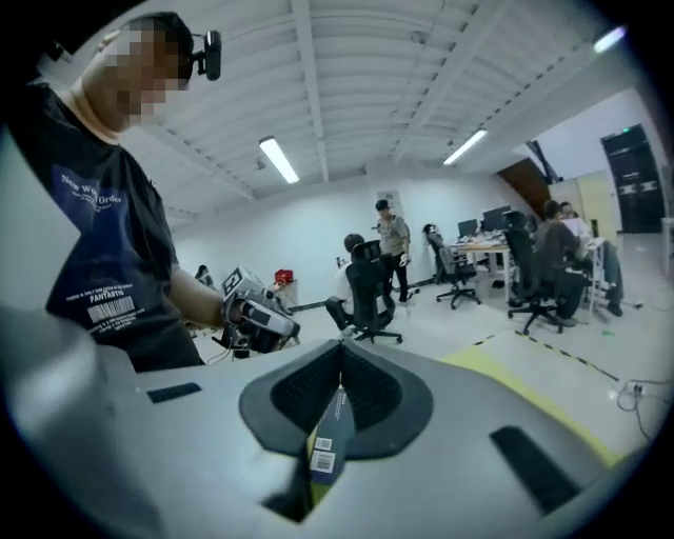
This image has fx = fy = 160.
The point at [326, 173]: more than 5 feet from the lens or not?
Yes.

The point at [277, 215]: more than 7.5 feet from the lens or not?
Yes.

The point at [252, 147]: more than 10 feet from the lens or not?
No.

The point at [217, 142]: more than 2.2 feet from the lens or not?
Yes.

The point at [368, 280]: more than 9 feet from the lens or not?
No.

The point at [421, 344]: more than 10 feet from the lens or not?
No.

